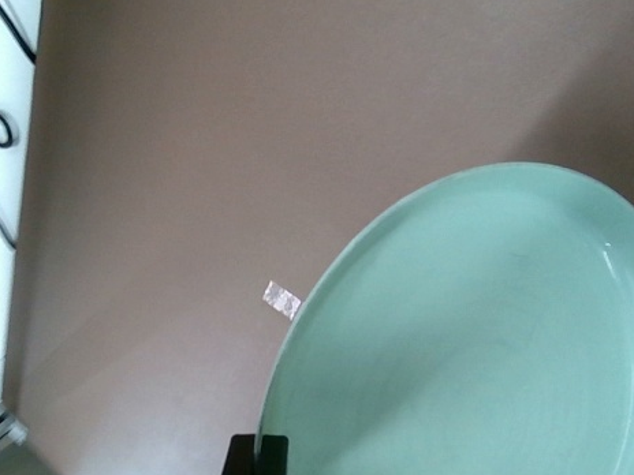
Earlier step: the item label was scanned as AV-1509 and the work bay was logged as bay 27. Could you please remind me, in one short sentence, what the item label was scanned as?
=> The item label was scanned as AV-1509.
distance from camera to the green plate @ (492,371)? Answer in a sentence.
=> Looking through the camera, the green plate @ (492,371) is about 19.1 centimetres away.
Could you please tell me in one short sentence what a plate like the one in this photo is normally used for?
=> A plate is normally used for serving or holding food.
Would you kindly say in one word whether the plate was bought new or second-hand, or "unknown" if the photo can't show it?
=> Unknown
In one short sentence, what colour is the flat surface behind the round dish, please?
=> The surface is brown.
